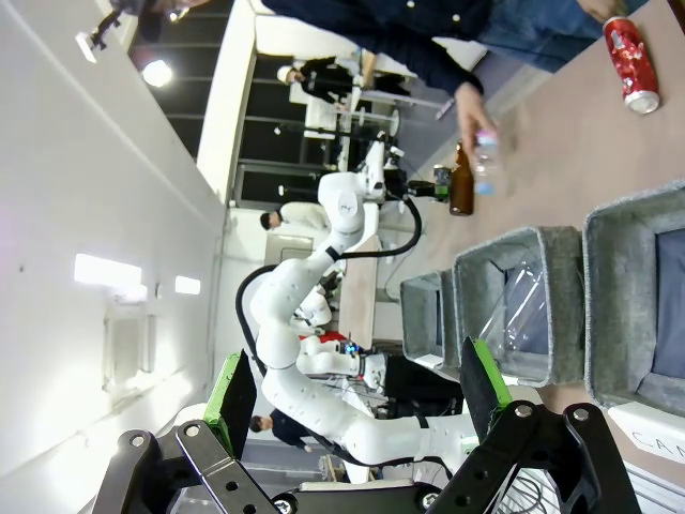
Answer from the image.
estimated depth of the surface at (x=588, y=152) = 0.491 metres
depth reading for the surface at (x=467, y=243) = 0.921 metres
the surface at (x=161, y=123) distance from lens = 2.988 metres
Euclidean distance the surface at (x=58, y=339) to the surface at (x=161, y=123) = 2.089 metres
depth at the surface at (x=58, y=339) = 1.703 metres
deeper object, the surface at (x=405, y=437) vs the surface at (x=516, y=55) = the surface at (x=405, y=437)
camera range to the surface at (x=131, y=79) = 2.323 metres
